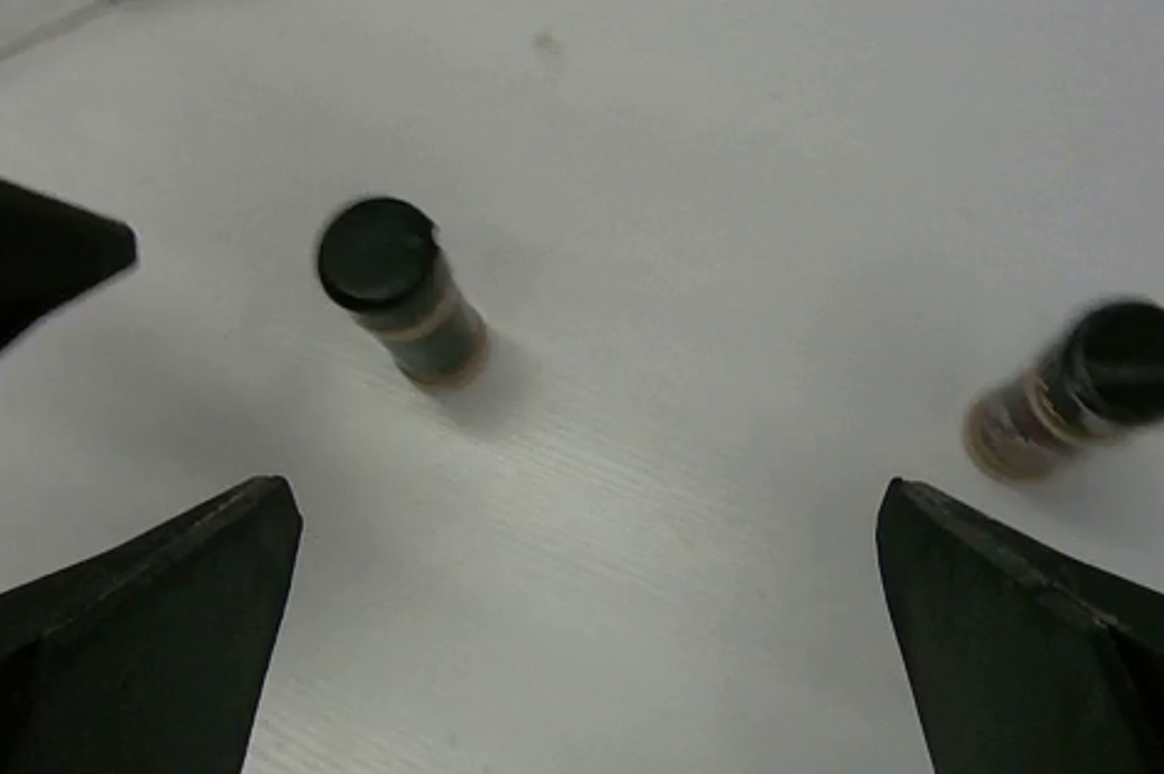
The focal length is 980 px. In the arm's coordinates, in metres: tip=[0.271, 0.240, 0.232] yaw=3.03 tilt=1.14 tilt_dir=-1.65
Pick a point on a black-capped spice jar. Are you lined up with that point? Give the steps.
Black-capped spice jar: at (383, 269)
Going straight down, the gripper lands at: (628, 589)
Gap right in the picture ~ -0.072 m
Gap up in the picture ~ 0.092 m
Picture right, in the arm's axes = (cos(yaw), sin(yaw)) = (cos(3.03), sin(3.03)) = (-0.994, 0.111)
Picture up, in the arm's axes = (-sin(yaw), cos(yaw)) = (-0.111, -0.994)
Move = gap right * picture right + gap up * picture up = -0.072 * (-0.994, 0.111) + 0.092 * (-0.111, -0.994) = (0.061, -0.099) m
Target = tip + move = (0.271, 0.240) + (0.061, -0.099) = (0.332, 0.141) m
Length of the move = sqrt(0.061**2 + (-0.099)**2) = 0.116 m
Lined up (within 0.02 m)? 0.116 >= 0.02, so no
